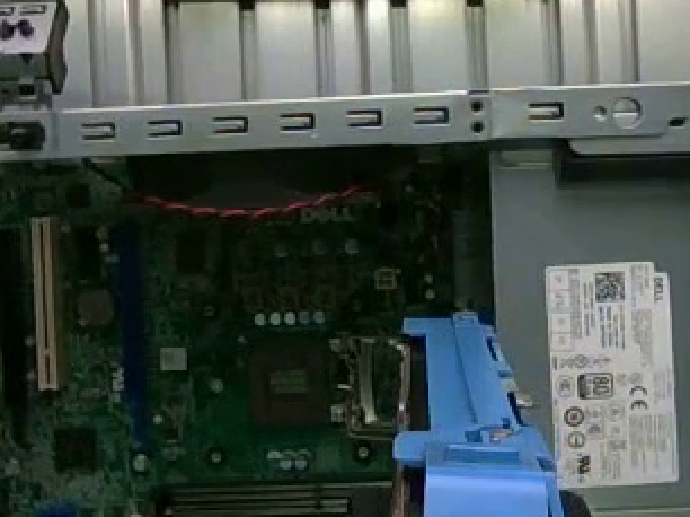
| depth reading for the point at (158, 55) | 47 cm |
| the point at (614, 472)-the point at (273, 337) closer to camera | the point at (614, 472) |
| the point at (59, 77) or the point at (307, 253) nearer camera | the point at (59, 77) |
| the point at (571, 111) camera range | 29 cm |
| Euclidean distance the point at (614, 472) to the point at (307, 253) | 20 cm |
